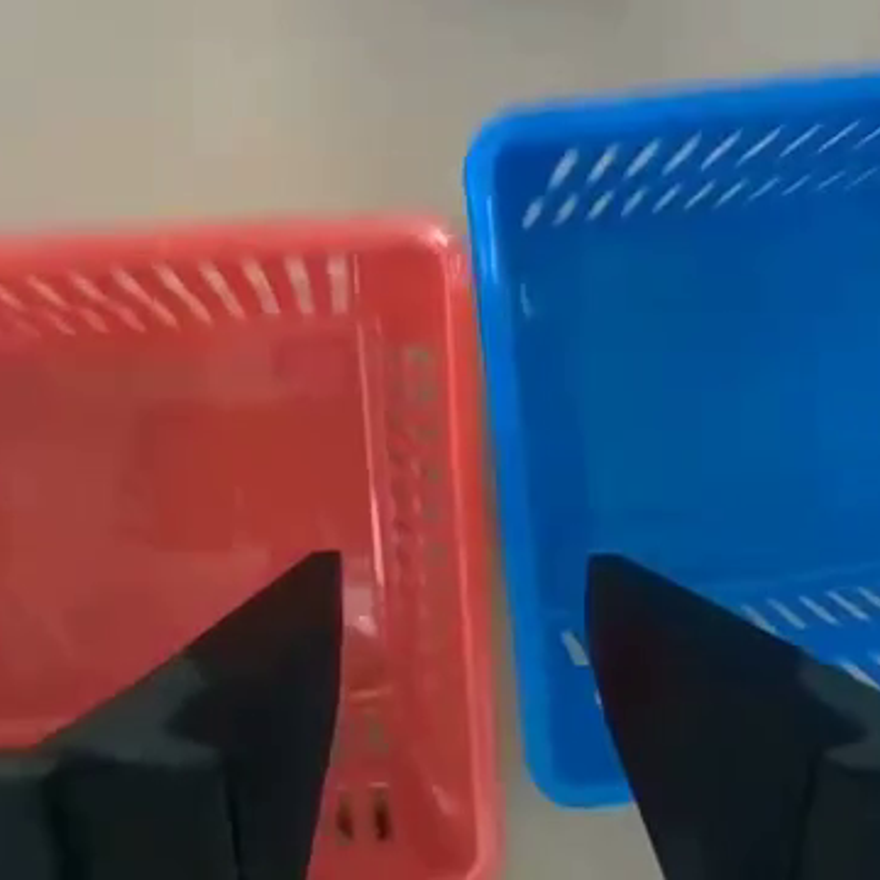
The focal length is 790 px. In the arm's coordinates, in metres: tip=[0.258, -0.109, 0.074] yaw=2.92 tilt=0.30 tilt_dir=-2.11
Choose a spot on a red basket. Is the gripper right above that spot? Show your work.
Red basket: pixel (23, 490)
Spot straight below the gripper: (414, 515)
Gap right in the image ≈ -0.086 m
Gap up in the image ≈ 0.005 m
Image right, in the arm's axes = (cos(yaw), sin(yaw)) = (cos(2.92), sin(2.92)) = (-0.976, 0.220)
Image up, in the arm's axes = (-sin(yaw), cos(yaw)) = (-0.220, -0.976)
Move = gap right × image right + gap up × image up = -0.086 × (-0.976, 0.220) + 0.005 × (-0.220, -0.976) = (0.083, -0.024) m
New position = tip + move = (0.258, -0.109) + (0.083, -0.024) = (0.341, -0.133) m
Distance to move = √(0.083² + (-0.024)²) = 0.086 m
Lined up (within 0.02 m)? 0.086 ≥ 0.02, so no
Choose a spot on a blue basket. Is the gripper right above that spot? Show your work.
Blue basket: pixel (829, 392)
Spot straight below the gripper: (414, 515)
Gap right in the image ≈ 0.101 m
Gap up in the image ≈ 0.027 m
Image right, in the arm's axes = (cos(yaw), sin(yaw)) = (cos(2.92), sin(2.92)) = (-0.976, 0.220)
Image up, in the arm's axes = (-sin(yaw), cos(yaw)) = (-0.220, -0.976)
Move = gap right × image right + gap up × image up = 0.101 × (-0.976, 0.220) + 0.027 × (-0.220, -0.976) = (-0.105, -0.004) m
New position = tip + move = (0.258, -0.109) + (-0.105, -0.004) = (0.153, -0.113) m
Distance to move = √((-0.105)² + (-0.004)²) = 0.105 m
Lined up (within 0.02 m)? 0.105 ≥ 0.02, so no
